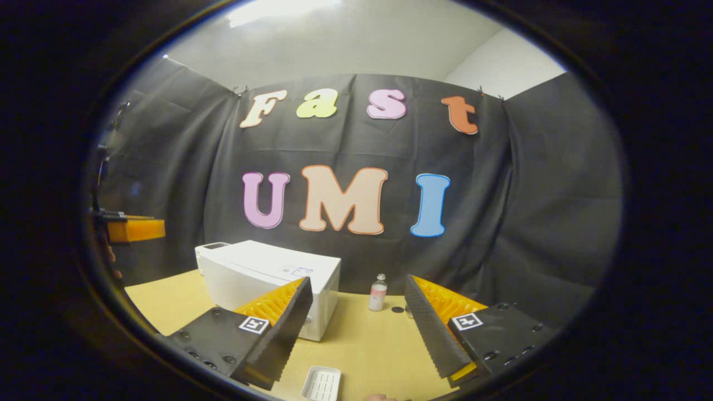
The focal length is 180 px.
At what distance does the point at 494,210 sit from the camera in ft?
2.302

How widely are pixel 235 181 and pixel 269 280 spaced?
656 millimetres

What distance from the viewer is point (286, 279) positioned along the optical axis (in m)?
0.403

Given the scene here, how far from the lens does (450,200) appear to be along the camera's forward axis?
738 mm

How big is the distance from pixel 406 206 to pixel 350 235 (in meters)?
0.281

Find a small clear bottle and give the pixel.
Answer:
[377, 293]

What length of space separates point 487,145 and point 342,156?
2.400 feet

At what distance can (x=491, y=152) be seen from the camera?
0.676 metres

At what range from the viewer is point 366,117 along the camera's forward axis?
0.759 meters

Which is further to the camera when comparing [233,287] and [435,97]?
[435,97]

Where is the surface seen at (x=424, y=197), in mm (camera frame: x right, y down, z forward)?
(296, -37, 745)

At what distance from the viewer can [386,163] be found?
751mm

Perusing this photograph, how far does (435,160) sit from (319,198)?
0.560 metres

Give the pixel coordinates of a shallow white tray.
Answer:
[322, 384]

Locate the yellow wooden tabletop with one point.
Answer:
(368, 345)

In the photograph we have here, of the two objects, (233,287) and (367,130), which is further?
(367,130)

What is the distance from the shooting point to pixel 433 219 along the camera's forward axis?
29.45 inches

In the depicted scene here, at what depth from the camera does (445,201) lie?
0.740 meters

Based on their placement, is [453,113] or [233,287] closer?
[233,287]

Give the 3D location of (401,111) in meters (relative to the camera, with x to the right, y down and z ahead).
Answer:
(0.216, -0.518, 0.742)
